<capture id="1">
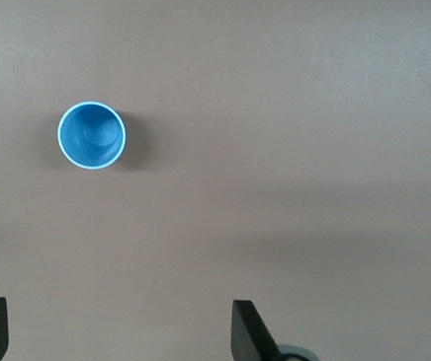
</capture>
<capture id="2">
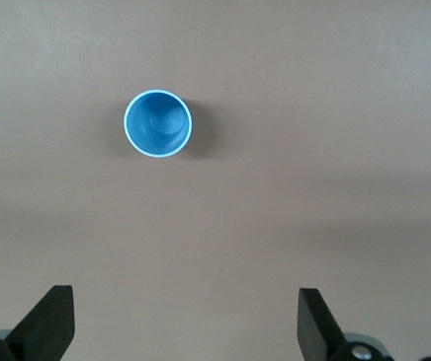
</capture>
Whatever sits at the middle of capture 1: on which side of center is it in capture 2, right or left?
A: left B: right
B
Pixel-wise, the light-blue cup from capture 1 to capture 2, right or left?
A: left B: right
B
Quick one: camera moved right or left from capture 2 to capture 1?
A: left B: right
B
